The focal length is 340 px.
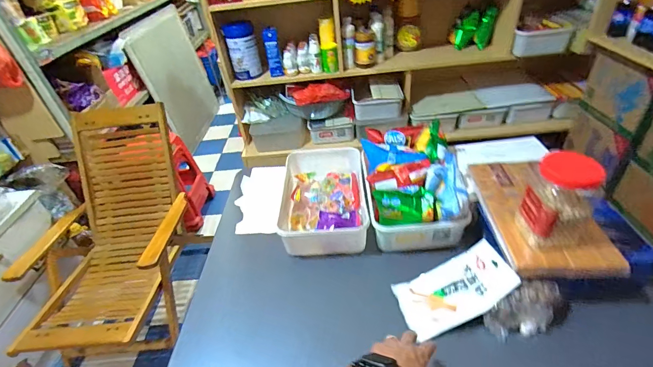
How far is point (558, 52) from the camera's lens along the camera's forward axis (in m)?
1.395

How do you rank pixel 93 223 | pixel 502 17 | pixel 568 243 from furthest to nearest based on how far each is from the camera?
pixel 93 223 → pixel 502 17 → pixel 568 243

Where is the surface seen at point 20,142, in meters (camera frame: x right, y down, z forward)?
(-1.434, -0.192, 1.574)

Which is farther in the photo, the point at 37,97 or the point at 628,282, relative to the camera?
the point at 37,97

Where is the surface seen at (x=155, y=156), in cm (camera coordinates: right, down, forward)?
(-78.9, -12.2, 154.5)

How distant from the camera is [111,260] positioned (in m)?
1.588

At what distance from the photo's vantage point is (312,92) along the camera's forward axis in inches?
57.79

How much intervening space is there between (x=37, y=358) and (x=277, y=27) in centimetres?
169.1

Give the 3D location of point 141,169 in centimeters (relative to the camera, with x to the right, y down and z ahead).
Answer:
(-102.3, -7.8, 185.8)

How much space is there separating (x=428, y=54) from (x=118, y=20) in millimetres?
1926

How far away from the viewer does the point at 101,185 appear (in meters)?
1.727

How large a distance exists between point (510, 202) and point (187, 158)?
1.830m

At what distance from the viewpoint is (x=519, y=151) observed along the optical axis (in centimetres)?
101.2

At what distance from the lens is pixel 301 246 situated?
814 millimetres

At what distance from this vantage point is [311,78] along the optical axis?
1465 mm

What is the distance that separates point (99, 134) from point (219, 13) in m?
0.890

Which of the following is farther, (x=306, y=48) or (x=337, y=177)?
(x=306, y=48)

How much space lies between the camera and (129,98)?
2.190m

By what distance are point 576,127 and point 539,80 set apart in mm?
272

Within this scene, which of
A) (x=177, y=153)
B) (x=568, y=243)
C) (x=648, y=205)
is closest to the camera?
(x=568, y=243)

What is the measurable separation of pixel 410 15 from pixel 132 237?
1698 millimetres

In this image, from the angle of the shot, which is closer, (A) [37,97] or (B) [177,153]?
(A) [37,97]

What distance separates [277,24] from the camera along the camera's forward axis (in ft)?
4.673
